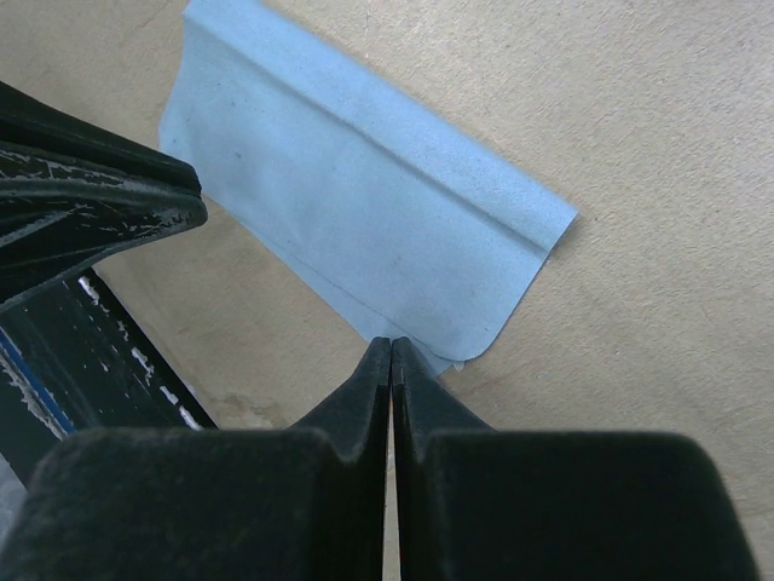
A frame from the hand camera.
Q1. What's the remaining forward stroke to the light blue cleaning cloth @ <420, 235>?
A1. 0.023 metres.

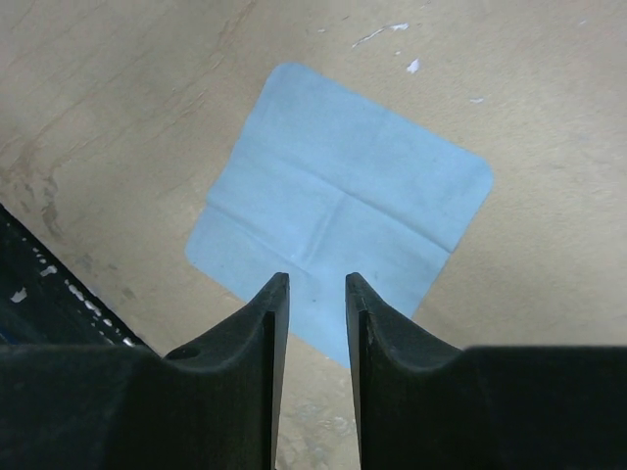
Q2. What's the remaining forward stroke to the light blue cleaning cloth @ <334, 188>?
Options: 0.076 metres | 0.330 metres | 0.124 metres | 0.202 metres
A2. 0.076 metres

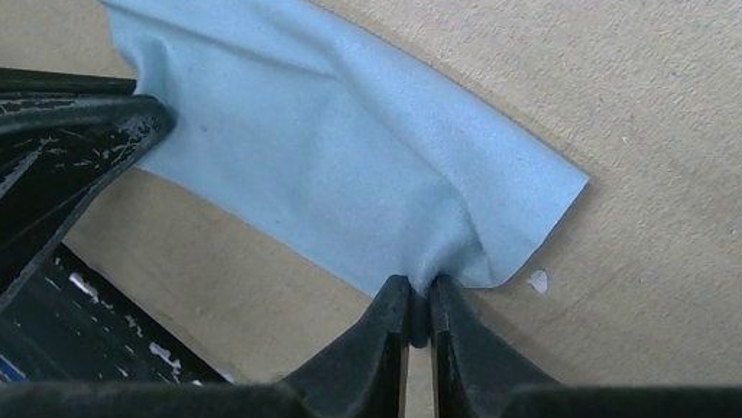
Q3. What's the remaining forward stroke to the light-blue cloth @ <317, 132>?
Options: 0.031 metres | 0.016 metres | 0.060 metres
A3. 0.031 metres

